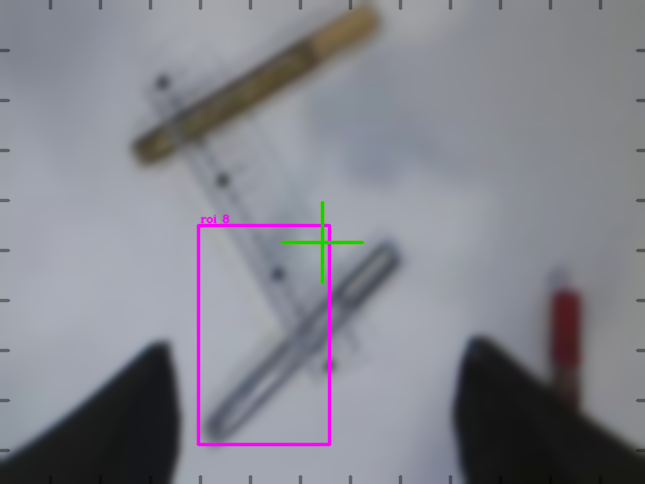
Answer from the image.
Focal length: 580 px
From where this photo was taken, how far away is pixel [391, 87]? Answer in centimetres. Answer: 27.6 cm.
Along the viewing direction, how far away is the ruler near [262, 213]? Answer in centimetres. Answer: 28.5 cm.
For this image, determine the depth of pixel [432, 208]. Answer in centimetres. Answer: 28.3 cm.
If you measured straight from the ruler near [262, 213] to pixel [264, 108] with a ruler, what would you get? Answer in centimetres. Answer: 5.0 cm.
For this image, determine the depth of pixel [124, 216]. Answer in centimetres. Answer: 28.7 cm.
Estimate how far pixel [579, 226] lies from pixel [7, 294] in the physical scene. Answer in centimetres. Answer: 28.2 cm.
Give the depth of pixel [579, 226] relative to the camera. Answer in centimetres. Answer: 28.3 cm.
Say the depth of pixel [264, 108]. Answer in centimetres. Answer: 27.9 cm.
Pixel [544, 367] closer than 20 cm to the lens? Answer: No.
